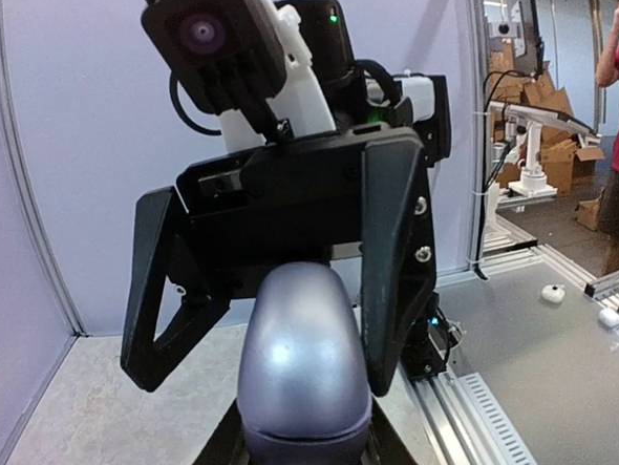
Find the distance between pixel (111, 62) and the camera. 22.6 inches
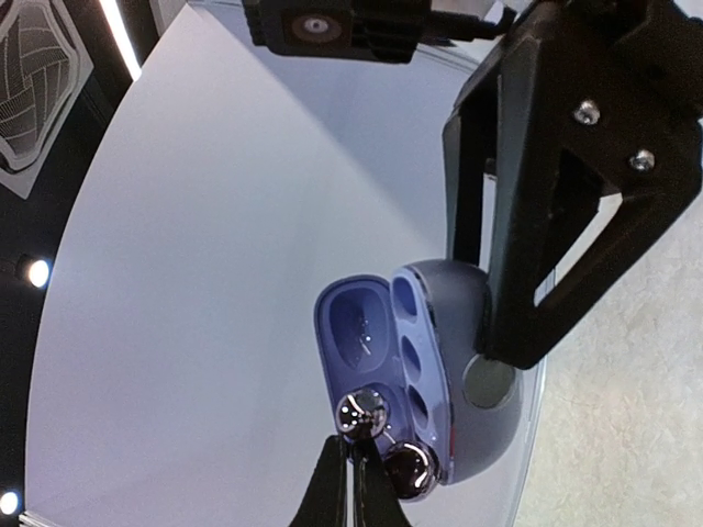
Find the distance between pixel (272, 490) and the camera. 21.1 inches
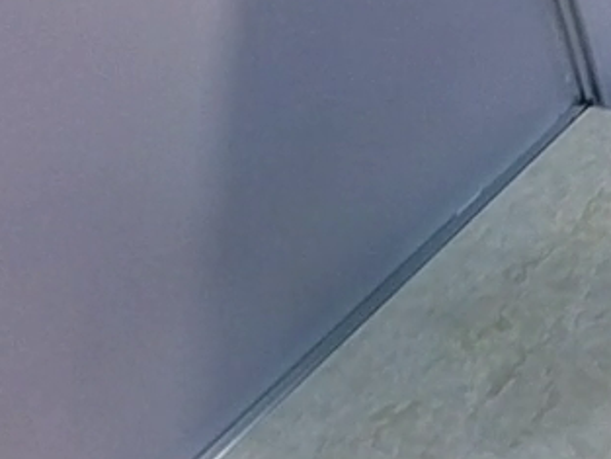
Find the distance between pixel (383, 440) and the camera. 20.9 inches
